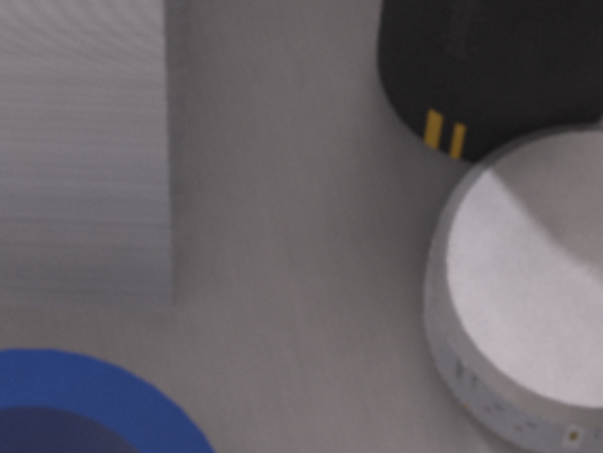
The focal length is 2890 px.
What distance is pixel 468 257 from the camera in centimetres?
75.5

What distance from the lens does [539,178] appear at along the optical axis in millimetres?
764

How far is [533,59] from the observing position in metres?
0.736

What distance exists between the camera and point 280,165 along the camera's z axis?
2.631 ft

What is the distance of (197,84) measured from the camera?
0.811m

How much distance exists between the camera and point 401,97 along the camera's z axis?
0.790 meters

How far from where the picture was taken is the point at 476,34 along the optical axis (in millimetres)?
729

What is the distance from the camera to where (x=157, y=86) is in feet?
2.145
